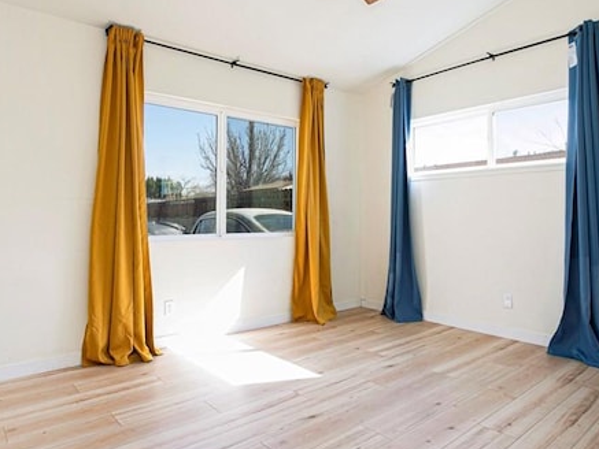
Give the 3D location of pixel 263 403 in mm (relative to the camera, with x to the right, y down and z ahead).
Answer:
(-212, 1058, 2479)

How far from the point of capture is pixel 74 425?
7.20ft

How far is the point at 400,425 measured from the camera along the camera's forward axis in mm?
2236

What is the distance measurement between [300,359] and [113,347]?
1396 millimetres

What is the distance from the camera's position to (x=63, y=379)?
2765 millimetres

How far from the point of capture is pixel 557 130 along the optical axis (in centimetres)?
351

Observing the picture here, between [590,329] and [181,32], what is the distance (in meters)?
3.86

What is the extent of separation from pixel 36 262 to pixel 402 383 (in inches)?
103

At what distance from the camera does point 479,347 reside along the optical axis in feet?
11.6

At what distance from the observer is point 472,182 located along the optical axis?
4002mm

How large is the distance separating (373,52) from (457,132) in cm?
114

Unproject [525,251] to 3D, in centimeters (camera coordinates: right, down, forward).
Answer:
(196, 23, 367)

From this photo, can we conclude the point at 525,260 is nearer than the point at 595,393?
No

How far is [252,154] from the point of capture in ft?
13.6

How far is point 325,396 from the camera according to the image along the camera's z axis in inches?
101

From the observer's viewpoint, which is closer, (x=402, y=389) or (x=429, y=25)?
(x=402, y=389)

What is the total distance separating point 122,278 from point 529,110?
11.9ft

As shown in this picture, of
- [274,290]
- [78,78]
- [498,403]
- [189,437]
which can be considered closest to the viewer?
[189,437]

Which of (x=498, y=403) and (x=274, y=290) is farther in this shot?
(x=274, y=290)

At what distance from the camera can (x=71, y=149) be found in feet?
9.79

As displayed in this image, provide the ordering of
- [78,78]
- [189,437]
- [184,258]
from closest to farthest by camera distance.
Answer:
[189,437], [78,78], [184,258]

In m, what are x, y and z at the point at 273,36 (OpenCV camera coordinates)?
(-0.22, -1.60, 3.56)

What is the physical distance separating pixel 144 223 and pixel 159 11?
1565 millimetres
